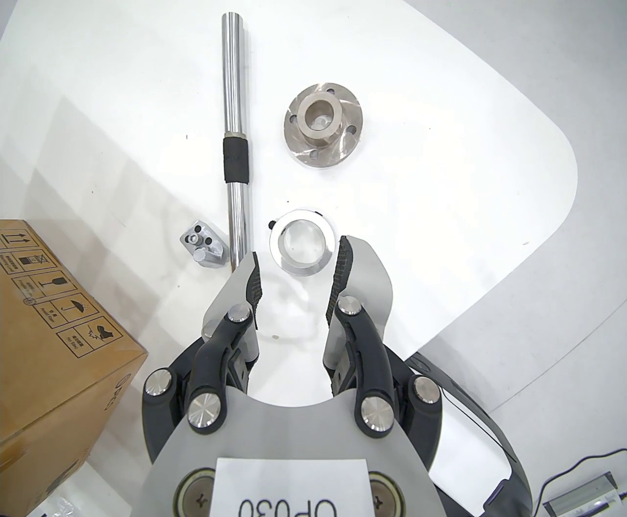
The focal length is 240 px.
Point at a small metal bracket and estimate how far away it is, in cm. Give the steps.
Position in the image: (203, 243)
Edges: (194, 259), (218, 234)
Apparent size = sqrt((218 - 194)^2 + (259 - 234)^2) = 35 px
Actual size: about 2.9 cm
Distance from the camera = focal length * actual size / apparent size = 240 * 2.9 / 35 = 19.9 cm
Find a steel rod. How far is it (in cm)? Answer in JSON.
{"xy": [234, 147], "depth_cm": 17.0}
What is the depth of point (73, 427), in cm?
18.6
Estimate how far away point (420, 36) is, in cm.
14.9
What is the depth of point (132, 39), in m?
0.199
